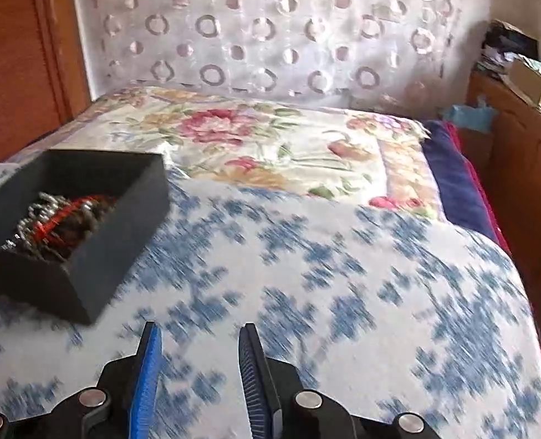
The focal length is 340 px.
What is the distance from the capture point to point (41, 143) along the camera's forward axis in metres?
0.916

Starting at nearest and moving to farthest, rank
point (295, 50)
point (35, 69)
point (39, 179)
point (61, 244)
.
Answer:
point (61, 244) < point (39, 179) < point (35, 69) < point (295, 50)

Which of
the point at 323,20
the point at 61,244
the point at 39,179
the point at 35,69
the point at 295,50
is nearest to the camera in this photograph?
the point at 61,244

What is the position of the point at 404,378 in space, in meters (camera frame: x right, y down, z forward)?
(0.083, 0.089, 0.175)

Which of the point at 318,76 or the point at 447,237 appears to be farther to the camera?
the point at 318,76

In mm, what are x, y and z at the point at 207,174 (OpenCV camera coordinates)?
(-157, -115, 843)

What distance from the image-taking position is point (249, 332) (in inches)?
4.42

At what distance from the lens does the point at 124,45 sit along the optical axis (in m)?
1.887

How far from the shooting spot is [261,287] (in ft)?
0.736

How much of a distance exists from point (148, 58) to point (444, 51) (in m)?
1.827

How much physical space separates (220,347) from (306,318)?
0.185 feet

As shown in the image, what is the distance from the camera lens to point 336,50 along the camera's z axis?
1805 mm

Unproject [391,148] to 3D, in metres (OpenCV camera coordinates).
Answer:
(0.414, -0.240, 1.088)

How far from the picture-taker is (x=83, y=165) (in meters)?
0.260

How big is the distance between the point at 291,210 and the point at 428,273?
0.126m

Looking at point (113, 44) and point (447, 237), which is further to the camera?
point (113, 44)

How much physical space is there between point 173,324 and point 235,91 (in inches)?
80.23

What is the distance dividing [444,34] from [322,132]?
1256mm

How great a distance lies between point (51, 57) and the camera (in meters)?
1.052

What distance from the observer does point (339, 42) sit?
5.825 feet

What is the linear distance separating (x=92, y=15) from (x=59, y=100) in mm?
1075

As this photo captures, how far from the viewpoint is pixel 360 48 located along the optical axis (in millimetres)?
1772

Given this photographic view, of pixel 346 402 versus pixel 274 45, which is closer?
pixel 346 402
